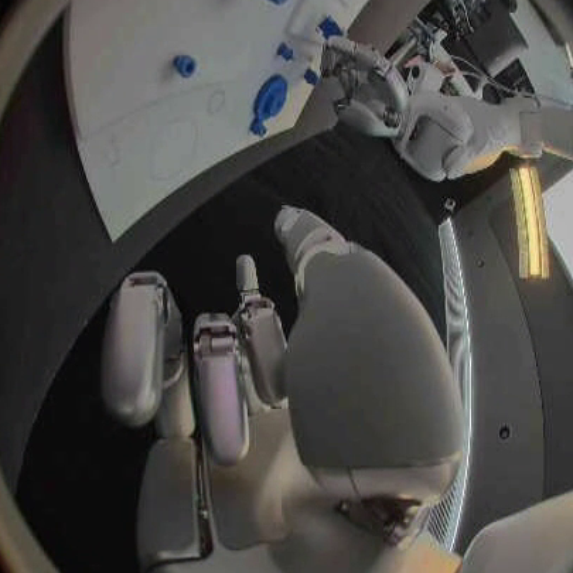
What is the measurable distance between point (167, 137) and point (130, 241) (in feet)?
0.394

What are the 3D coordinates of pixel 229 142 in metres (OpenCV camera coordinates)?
(-0.086, -0.173, 0.250)

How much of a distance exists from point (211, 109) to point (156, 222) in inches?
5.82

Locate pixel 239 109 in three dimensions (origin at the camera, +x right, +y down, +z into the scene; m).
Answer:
(-0.065, -0.189, 0.211)

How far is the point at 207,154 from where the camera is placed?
22.8 cm

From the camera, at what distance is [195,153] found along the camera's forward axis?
206mm

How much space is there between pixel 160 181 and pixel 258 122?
0.527 ft

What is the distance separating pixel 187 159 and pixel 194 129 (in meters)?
0.034

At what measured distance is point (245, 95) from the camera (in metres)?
0.198

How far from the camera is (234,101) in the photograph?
191 millimetres

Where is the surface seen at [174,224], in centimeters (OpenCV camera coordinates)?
(-18.6, -8.4, 28.3)

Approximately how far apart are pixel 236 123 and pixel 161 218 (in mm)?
154

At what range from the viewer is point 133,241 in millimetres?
206

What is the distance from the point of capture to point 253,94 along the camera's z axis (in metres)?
0.208

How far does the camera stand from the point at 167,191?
20.5 centimetres

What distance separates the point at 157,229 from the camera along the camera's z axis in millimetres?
248

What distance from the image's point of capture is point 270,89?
0.209 metres
